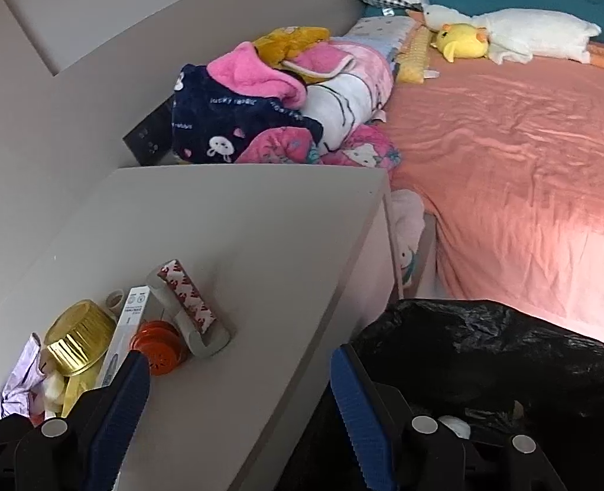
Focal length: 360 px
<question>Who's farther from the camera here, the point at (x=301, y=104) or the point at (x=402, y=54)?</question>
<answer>It's the point at (x=402, y=54).</answer>
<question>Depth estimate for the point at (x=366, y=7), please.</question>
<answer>About 152.7 cm.</answer>
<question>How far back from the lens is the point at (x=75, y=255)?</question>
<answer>44.3 cm or so.</answer>
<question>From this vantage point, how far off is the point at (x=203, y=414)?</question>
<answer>Approximately 23.9 cm.</answer>
